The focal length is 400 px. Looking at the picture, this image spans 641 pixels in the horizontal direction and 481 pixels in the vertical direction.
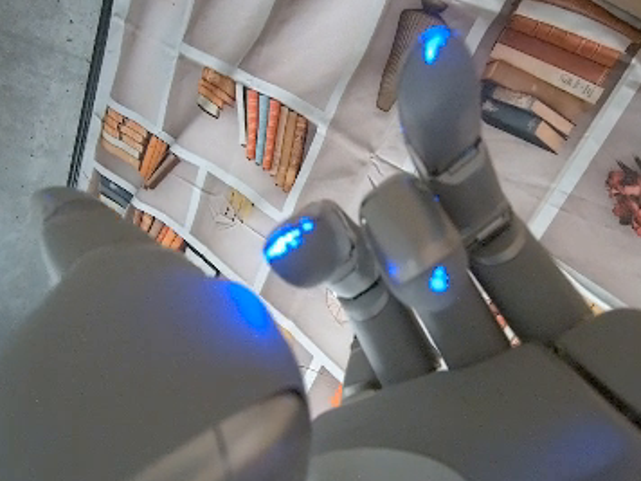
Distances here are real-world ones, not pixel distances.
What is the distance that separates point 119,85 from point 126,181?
6.96 inches

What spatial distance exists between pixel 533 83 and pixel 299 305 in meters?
0.428

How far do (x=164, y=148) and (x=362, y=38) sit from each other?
44.2 cm

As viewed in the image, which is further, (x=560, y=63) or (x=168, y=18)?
(x=168, y=18)

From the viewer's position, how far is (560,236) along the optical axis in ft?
1.365

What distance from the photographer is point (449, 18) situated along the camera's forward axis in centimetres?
49.2

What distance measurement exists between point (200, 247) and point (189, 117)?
0.704 feet

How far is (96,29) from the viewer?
3.119 feet

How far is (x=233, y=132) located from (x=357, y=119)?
237 millimetres

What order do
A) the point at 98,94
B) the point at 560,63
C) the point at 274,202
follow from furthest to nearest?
the point at 98,94 > the point at 274,202 > the point at 560,63

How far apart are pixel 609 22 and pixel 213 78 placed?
0.591m

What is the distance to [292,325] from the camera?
0.656 meters

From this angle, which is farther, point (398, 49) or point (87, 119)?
point (87, 119)

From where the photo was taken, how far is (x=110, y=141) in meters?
0.919

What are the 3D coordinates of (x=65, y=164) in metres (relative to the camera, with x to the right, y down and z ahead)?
(-0.604, -0.162, 1.058)

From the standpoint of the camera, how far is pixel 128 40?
872mm

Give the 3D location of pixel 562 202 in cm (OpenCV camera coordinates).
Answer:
(26.7, -3.8, 41.5)

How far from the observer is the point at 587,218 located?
400 mm

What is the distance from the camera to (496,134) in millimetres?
457

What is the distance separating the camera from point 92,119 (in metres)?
0.955

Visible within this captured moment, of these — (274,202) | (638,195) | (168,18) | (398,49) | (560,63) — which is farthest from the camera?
(168,18)

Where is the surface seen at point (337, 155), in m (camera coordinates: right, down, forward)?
(0.029, -0.111, 0.590)

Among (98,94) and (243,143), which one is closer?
(243,143)
